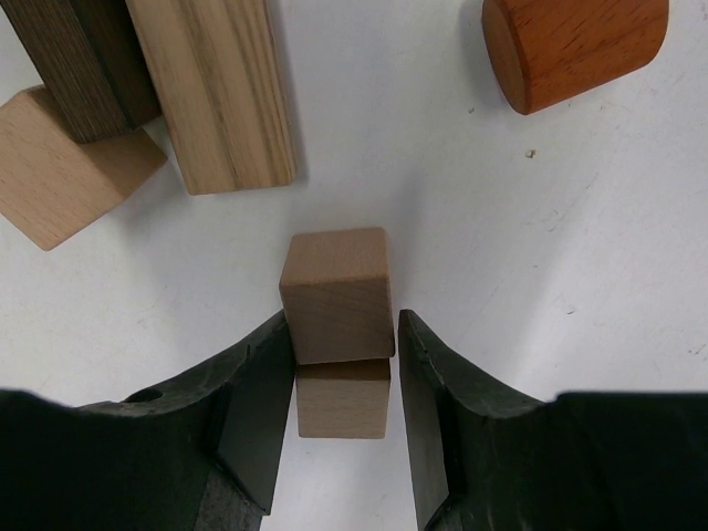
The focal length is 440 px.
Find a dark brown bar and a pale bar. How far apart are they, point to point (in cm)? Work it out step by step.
Dark brown bar: pixel (66, 56), depth ≈ 9.0 cm
Pale bar: pixel (211, 90), depth ≈ 10.5 cm
Offset in the image plane ≈ 2.5 cm
Depth offset = 10.5 - 9.0 = 1.5 cm
Straight-line distance = √(offset in the image plane² + depth offset²) = √(2.5² + 1.5²) = 2.9 cm
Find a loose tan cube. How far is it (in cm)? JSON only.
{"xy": [66, 166], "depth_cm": 10.0}
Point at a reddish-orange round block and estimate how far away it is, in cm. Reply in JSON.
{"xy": [575, 50], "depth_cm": 8.9}
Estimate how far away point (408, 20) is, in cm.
11.0
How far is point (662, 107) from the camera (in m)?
0.122
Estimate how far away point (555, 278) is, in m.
0.151
